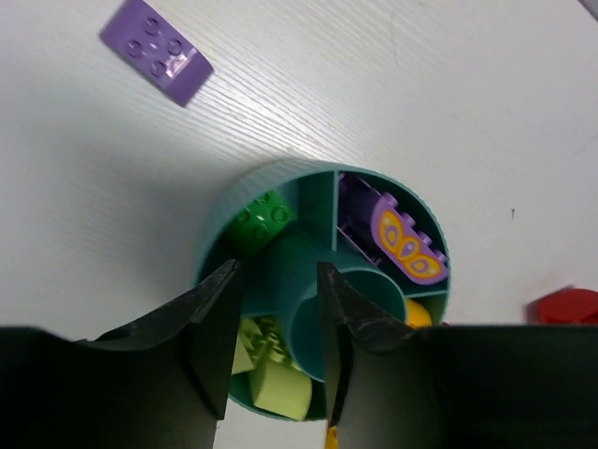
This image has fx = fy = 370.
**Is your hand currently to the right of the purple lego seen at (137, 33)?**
yes

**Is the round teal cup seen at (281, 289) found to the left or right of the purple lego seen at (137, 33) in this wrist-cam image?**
right

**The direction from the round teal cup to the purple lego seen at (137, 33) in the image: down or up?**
up

